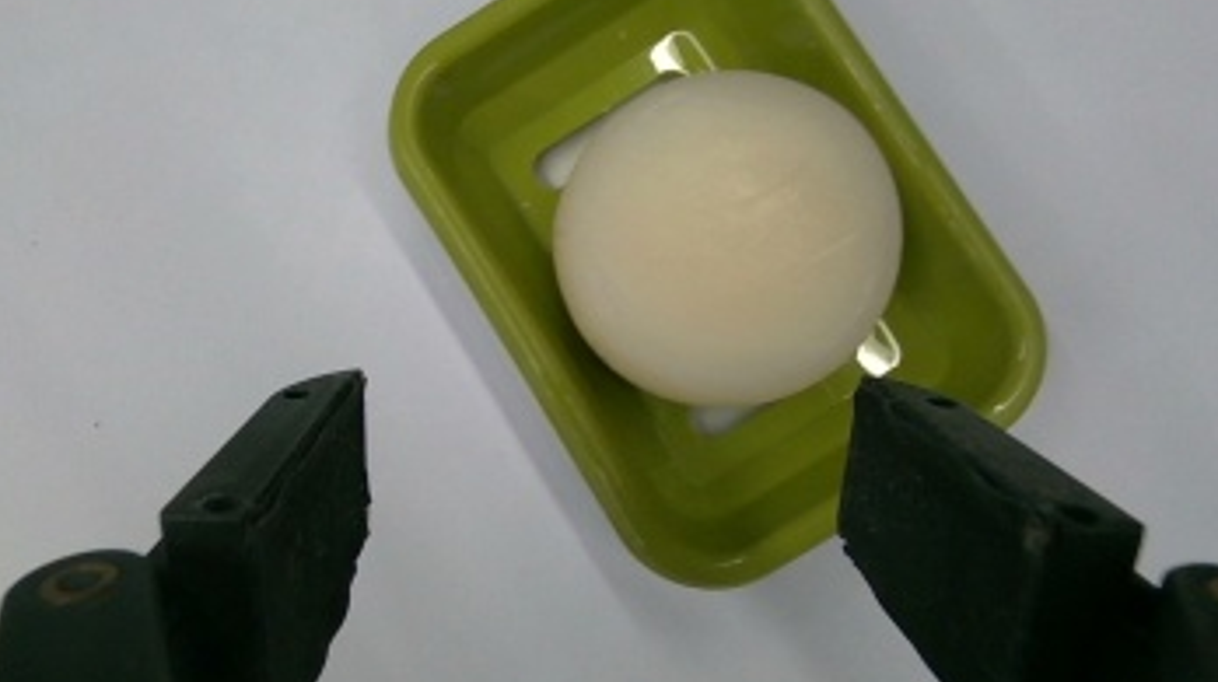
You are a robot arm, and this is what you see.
### Would a 3 centimetres slot accommodate the cream round soap at pixel (726,232) widthwise?
no

### What's nearer the camera in this picture, the cream round soap at pixel (726,232) or the green soap dish at pixel (491,103)?
the cream round soap

### Quick check: how far is the cream round soap at pixel (726,232) from the green soap dish at pixel (491,103), in centimeters? No need to be exact.
approximately 7 centimetres

